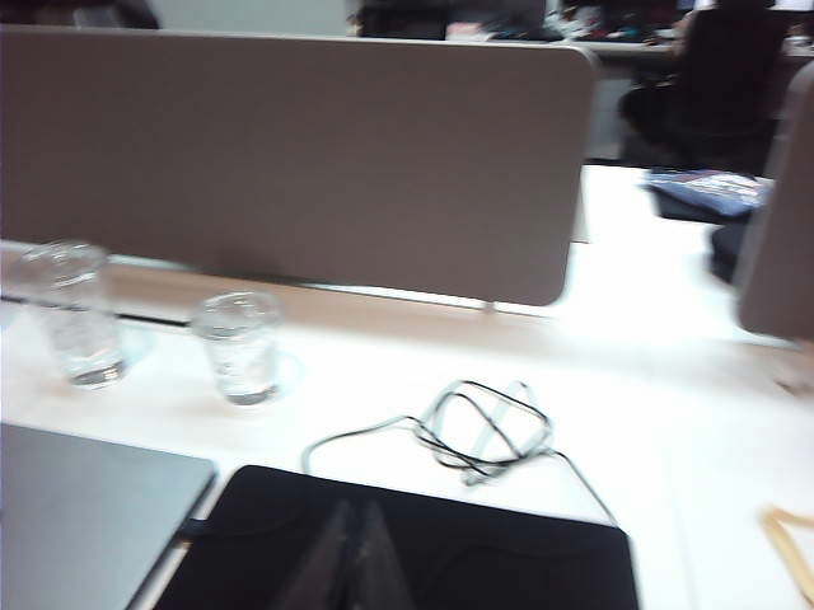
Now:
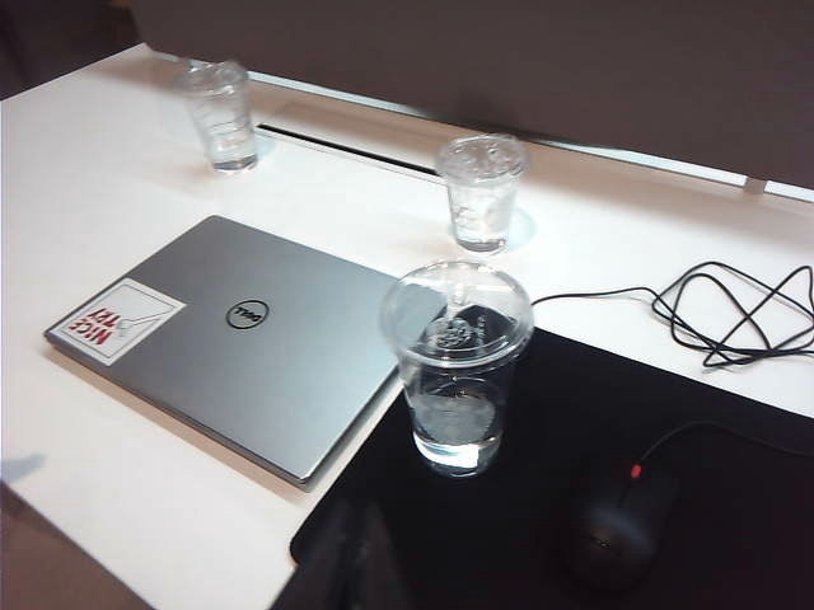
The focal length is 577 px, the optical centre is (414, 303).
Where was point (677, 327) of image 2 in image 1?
[440, 450]
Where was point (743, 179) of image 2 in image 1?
[479, 303]
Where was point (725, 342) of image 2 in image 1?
[481, 457]
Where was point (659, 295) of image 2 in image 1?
[422, 422]
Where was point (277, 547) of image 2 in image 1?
out of view
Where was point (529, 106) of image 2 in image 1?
[288, 254]
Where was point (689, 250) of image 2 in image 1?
[443, 371]
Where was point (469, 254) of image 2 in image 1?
[240, 409]
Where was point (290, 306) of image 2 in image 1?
[25, 510]
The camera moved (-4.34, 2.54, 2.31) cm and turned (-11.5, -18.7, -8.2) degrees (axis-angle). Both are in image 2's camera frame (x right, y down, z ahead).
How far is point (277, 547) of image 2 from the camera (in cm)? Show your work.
Same point in image 1: out of view, so can't triangulate
Depth ~ 40.7 cm
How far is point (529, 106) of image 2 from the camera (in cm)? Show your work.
Same point in image 1: (288, 254)
Lens distortion: small
Corrected for the turn = (288, 254) rotated by (11.5, 18.7, 8.2) degrees = (494, 130)
Shift in x = 494 - 529 = -35 px
Pixels from centre = 494 - 414 = 80 px
Depth = (focal length * move right - pixels from centre * move ahead) / shift = (577 * (-4.34) - 80 * 2.31) / (-35) = (-2504.18 - 184.8) / (-35) = -2688.98 / (-35) = 76.8 cm
